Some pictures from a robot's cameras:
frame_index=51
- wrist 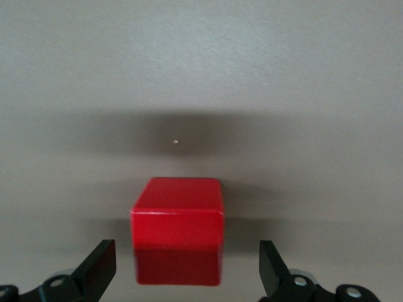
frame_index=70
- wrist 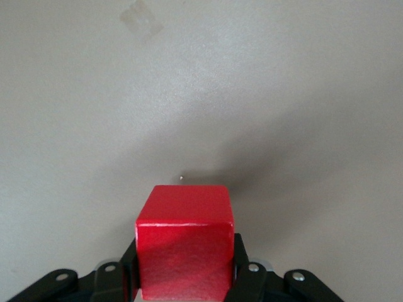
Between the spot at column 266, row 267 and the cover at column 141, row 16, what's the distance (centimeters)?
Close to 20 cm.

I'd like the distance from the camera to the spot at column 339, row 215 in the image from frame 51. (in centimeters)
Depth: 18 cm.

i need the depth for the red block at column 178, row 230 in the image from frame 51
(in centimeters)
Depth: 13 cm.

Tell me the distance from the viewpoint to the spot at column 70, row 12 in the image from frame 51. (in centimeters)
Somewhere near 15 cm.

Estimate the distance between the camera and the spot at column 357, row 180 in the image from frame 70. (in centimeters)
Around 22 cm.

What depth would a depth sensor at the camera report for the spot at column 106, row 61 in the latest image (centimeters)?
Approximately 20 cm.

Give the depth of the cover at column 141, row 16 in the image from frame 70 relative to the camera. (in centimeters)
The cover at column 141, row 16 in the image from frame 70 sits about 19 cm away.

